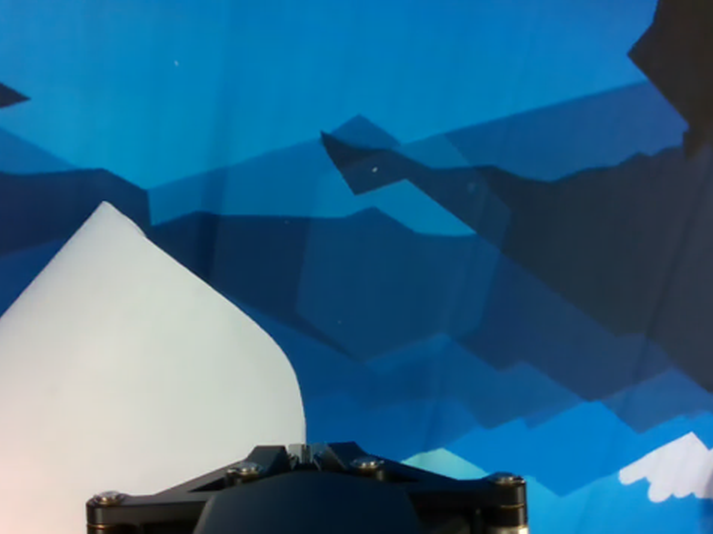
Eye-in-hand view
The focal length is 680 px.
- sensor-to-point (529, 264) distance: 0.577 meters.
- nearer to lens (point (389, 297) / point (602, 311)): Point (389, 297).
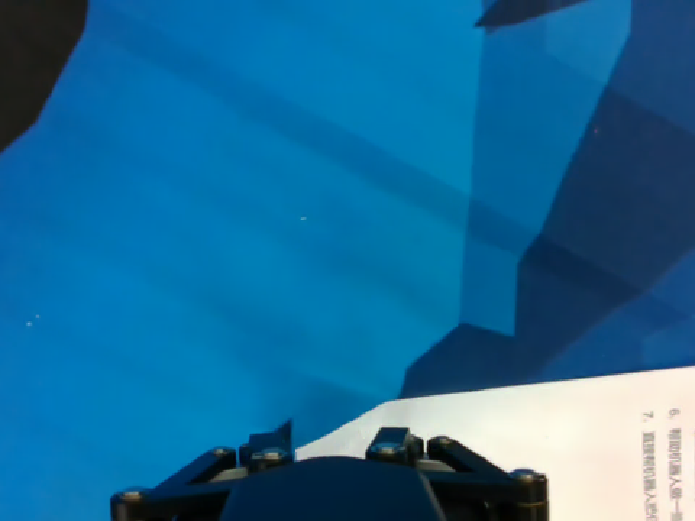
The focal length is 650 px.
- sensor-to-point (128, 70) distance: 0.261 meters.
